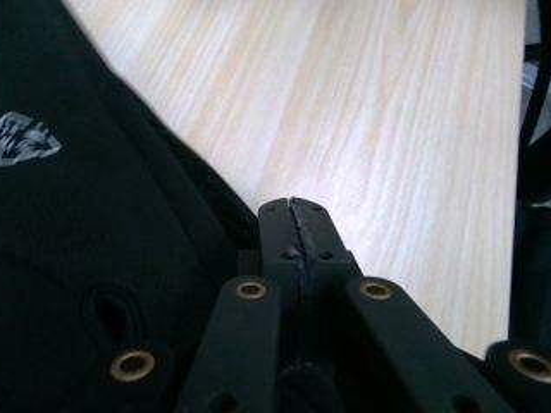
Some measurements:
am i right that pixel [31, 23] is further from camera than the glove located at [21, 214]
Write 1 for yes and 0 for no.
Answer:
1
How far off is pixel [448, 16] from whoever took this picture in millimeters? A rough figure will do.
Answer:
Roughly 193 millimetres from the viewpoint.
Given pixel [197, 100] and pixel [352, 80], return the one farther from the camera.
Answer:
I'd go with pixel [352, 80].
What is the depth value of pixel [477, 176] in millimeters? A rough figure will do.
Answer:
Approximately 165 millimetres.
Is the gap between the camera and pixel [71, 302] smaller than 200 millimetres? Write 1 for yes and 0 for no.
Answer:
1
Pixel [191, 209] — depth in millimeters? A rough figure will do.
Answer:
Roughly 103 millimetres.
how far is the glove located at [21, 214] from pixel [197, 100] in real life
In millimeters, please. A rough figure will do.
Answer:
71 millimetres or so.
